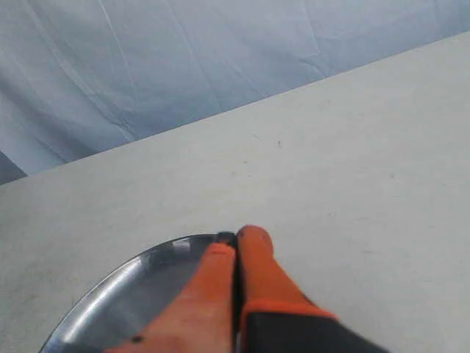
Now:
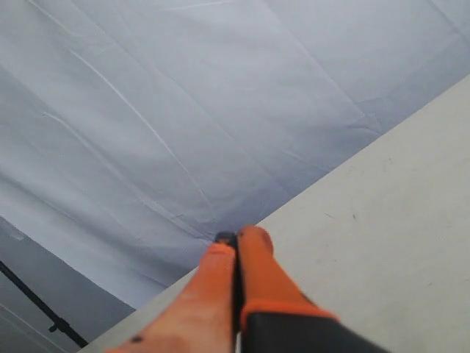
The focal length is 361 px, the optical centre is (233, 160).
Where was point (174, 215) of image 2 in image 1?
[94, 93]
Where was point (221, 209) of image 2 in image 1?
[147, 102]
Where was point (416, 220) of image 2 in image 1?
[334, 160]
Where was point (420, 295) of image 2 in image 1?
[316, 222]
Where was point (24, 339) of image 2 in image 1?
out of view
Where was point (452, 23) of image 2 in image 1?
out of view
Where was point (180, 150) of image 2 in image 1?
[119, 22]
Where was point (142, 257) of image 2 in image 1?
[47, 125]
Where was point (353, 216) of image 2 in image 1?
[278, 143]
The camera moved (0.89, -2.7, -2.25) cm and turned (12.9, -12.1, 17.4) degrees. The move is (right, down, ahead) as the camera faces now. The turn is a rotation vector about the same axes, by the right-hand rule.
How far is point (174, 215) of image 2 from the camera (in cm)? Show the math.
Same point in image 1: (94, 93)
Lens distortion: small
Without the rotation = (94, 93) rotated by (-12.9, 12.1, -17.4) degrees = (175, 206)
Shift in y = 206 - 215 = -9 px, too small to triangulate
Depth by eye ≈ 98.6 cm
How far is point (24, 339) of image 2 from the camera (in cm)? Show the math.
Same point in image 1: out of view, so can't triangulate
Depth by eye ≈ 150.5 cm
